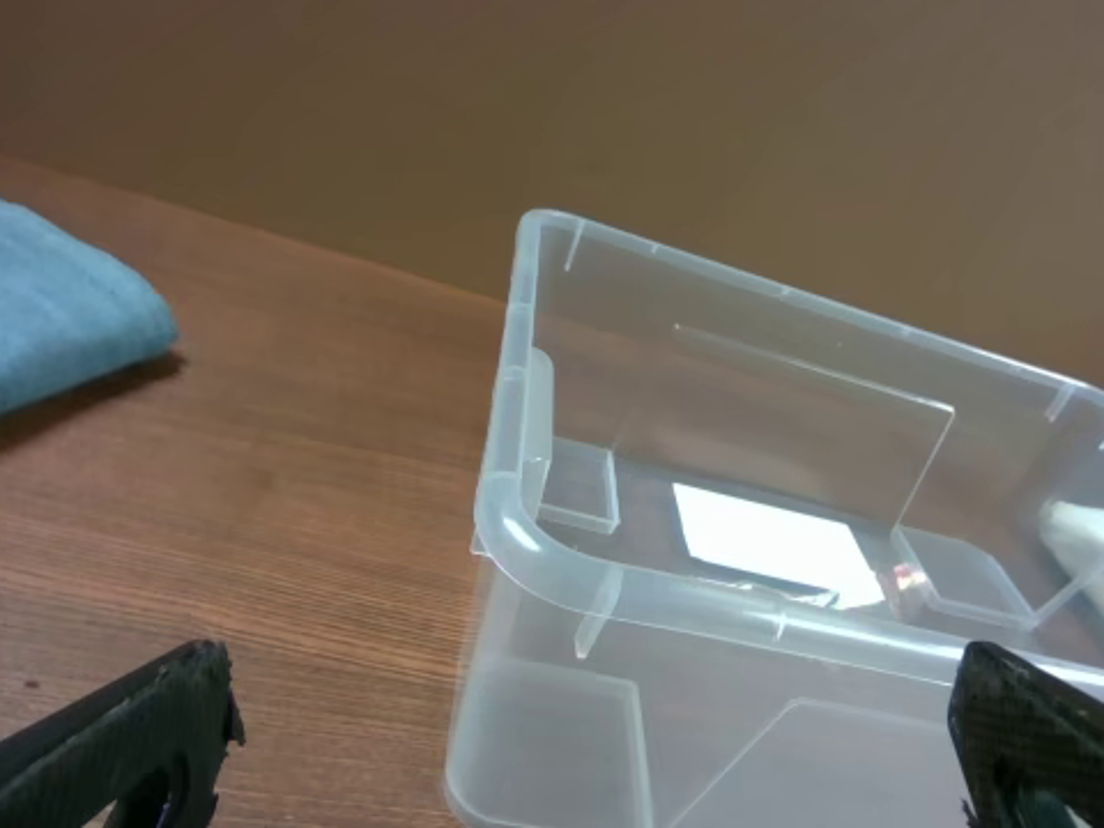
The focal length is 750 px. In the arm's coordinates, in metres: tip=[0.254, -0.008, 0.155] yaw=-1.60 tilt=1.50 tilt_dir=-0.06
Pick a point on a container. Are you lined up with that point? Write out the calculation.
Container: at (576, 737)
Where the gripper would land if lowered straight down: below the image
Error right in the image ≈ 0.031 m
Error up in the image ≈ 0.072 m
Image right, in the arm's axes = (cos(yaw), sin(yaw)) = (cos(-1.60), sin(-1.60)) = (-0.029, -1.000)
Image up, in the arm's axes = (-sin(yaw), cos(yaw)) = (1.000, -0.029)
Move = error right · image right + error up · image up = 0.031 · (-0.029, -1.000) + 0.072 · (1.000, -0.029) = (0.071, -0.033) m
New position = tip + move = (0.254, -0.008) + (0.071, -0.033) = (0.325, -0.041) m
Distance to move = √(0.071² + (-0.033)²) = 0.078 m
Lined up (within 0.02 m)? 0.078 ≥ 0.02, so no
